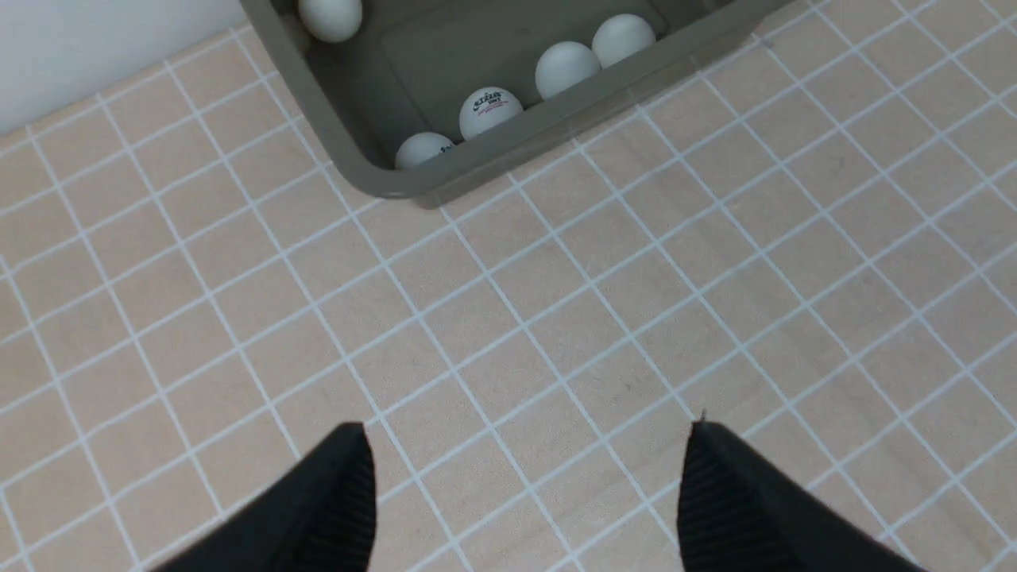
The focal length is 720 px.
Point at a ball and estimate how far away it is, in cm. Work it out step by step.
Location: (570, 62)
Opposite edges: (536, 79), (591, 50)
Apparent span = √((591 - 536)² + (79 - 50)²) = 62 px
True span ≈ 3.7 cm
Depth = focal length × true span / apparent span = 720 × 3.7 / 62 = 43.0 cm
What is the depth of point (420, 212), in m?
0.434
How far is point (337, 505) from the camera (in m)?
0.095
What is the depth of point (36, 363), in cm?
40.7
